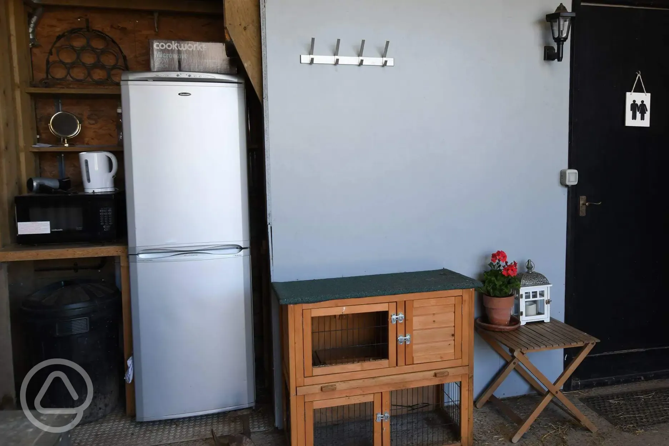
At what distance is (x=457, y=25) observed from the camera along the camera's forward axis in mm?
2619

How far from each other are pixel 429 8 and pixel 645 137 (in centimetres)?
159

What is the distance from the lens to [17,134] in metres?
2.90

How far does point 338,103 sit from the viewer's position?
2500 mm

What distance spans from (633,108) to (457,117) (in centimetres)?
117

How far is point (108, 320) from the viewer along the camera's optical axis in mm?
2717

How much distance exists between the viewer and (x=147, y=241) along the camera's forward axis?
252cm

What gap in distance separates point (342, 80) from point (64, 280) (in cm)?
214

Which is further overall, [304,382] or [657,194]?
[657,194]

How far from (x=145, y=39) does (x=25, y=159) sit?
1074mm

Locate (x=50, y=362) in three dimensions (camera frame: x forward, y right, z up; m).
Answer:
(2.60, -1.52, -0.75)

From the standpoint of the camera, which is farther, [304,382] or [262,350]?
[262,350]

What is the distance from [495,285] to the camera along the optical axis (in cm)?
261

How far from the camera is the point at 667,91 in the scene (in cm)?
300

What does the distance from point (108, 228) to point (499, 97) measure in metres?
2.31

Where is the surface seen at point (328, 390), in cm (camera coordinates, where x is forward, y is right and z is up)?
(215, -3, -74)

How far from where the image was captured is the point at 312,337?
2.53 metres

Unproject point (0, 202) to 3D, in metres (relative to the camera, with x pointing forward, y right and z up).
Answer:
(2.68, -1.85, 0.11)

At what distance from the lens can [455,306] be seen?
2309mm

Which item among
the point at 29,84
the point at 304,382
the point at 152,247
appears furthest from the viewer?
the point at 29,84

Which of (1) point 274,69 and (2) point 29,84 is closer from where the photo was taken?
(1) point 274,69

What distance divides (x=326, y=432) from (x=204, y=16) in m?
2.71

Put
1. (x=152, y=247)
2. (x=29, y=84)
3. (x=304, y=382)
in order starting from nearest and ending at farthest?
1. (x=304, y=382)
2. (x=152, y=247)
3. (x=29, y=84)
